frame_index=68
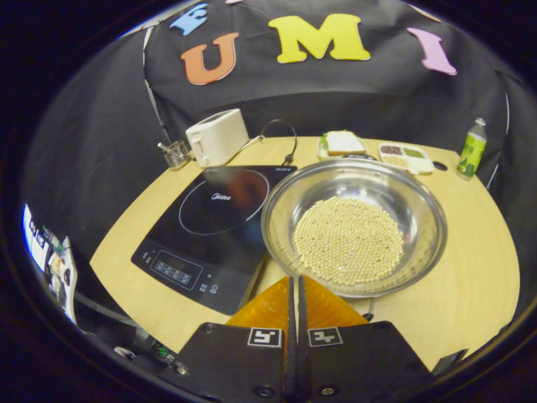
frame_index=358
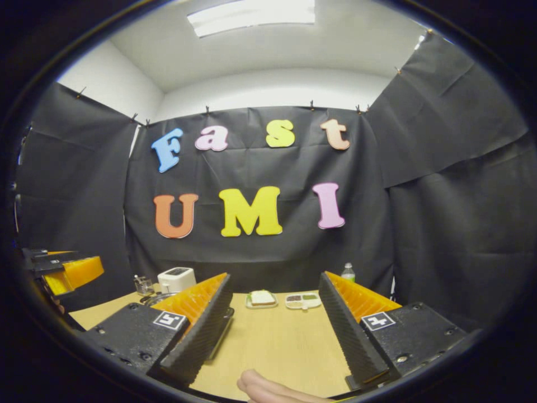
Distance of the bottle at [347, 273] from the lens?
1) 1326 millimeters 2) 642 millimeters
2)
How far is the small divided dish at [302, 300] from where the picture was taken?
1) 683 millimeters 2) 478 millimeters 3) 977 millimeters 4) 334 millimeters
1)
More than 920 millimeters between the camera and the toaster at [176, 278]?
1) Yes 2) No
2)
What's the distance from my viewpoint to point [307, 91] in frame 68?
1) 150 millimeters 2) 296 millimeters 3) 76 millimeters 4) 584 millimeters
4)
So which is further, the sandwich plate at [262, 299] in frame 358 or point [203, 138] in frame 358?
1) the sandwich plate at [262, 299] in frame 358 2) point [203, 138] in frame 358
2)
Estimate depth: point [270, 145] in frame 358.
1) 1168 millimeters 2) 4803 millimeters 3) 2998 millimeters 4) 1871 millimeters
1)
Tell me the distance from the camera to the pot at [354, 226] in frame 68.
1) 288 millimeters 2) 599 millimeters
1)
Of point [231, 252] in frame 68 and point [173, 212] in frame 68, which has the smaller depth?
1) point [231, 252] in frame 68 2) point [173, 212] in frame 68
1)
